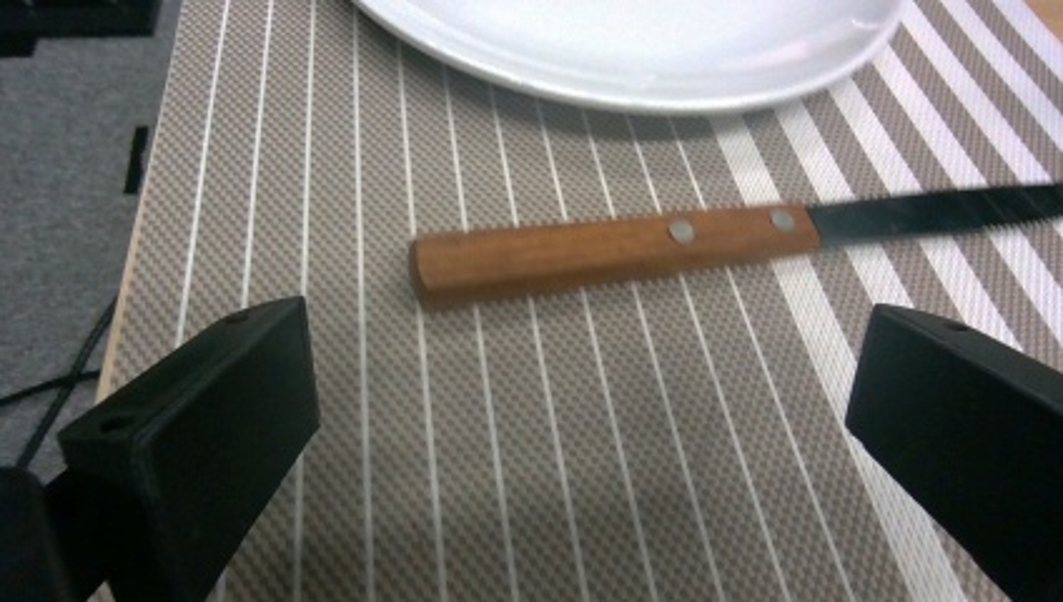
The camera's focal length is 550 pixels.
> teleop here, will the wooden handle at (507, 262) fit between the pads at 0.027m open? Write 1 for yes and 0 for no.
1
